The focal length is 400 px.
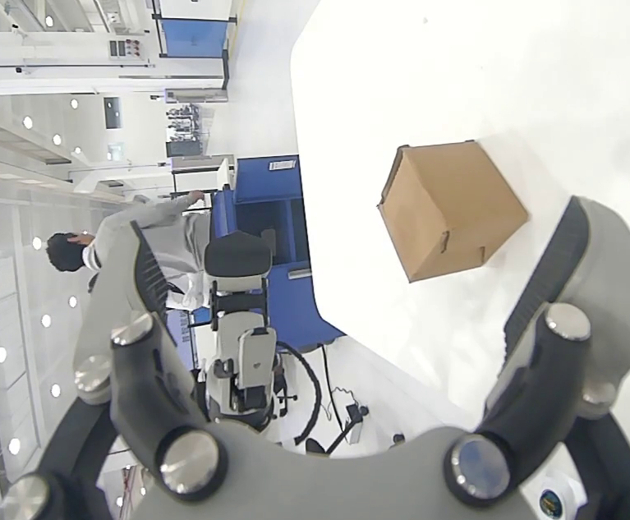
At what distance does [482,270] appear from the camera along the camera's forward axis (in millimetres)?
371

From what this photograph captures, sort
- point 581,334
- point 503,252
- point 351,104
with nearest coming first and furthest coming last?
point 581,334
point 503,252
point 351,104

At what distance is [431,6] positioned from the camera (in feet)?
1.209

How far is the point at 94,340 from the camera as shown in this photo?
0.090 meters

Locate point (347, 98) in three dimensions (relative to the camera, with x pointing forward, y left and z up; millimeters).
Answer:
(593, -57, 258)

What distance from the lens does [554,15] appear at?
24.8cm

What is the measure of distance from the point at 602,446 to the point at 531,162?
10.67 inches

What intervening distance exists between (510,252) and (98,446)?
0.333 m

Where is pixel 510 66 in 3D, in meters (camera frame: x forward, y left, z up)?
(0.295, -0.164, 0.159)

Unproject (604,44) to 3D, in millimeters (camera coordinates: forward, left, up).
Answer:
(223, -189, 138)

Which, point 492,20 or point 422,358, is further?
point 422,358

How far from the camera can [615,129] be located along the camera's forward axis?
0.230m

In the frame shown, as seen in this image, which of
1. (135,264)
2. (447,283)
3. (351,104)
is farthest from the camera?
(351,104)

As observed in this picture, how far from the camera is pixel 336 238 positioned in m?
0.711

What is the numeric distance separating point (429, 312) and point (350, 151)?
28.4 centimetres

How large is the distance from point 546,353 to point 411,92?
0.420 m

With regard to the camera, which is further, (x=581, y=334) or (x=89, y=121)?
(x=89, y=121)

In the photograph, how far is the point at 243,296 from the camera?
357 millimetres

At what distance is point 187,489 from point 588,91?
0.309 m

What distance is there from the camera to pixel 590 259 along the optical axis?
0.081 m

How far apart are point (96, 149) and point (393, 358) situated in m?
6.635

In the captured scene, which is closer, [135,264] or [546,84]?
[135,264]

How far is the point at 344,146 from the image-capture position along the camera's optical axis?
62.5 centimetres
